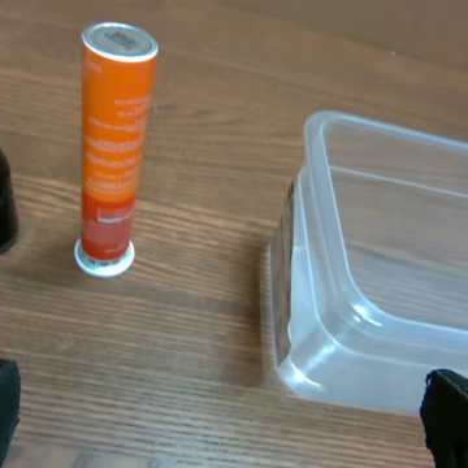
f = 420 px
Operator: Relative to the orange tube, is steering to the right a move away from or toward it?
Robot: Away from
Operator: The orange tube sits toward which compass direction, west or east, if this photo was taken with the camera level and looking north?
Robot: West
